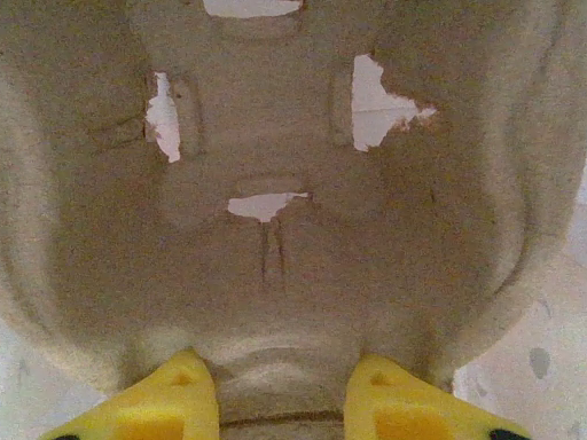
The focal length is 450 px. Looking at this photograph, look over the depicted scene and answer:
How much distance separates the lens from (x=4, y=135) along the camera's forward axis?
73 millimetres

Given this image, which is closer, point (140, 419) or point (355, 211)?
point (140, 419)

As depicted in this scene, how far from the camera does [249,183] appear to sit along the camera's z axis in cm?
11.4

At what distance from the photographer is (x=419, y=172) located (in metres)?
0.10

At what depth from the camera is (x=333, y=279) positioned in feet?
0.32

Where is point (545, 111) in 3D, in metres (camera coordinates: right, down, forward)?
(0.042, -0.018, 0.075)

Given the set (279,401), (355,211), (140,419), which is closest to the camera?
(140,419)

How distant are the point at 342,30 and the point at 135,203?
6.3 cm

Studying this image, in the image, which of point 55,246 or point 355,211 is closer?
point 55,246

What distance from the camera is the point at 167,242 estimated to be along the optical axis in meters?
0.11

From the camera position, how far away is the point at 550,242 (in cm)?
8.2

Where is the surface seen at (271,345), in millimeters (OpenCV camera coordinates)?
(-4, 25, 89)

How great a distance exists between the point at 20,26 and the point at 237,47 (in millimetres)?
48

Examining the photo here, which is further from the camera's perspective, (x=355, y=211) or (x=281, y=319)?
(x=355, y=211)

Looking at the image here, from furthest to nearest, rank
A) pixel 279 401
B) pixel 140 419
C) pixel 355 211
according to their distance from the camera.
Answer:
1. pixel 355 211
2. pixel 279 401
3. pixel 140 419

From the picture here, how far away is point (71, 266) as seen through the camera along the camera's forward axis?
0.283ft

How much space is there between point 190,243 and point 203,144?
0.03 meters

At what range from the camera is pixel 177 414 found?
7.0 cm

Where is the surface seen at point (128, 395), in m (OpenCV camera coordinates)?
(-0.027, 0.029, 0.074)

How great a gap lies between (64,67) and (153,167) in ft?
0.11

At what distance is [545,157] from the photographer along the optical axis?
0.256 feet

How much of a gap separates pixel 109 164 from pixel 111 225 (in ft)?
0.04

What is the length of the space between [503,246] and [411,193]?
0.086 ft
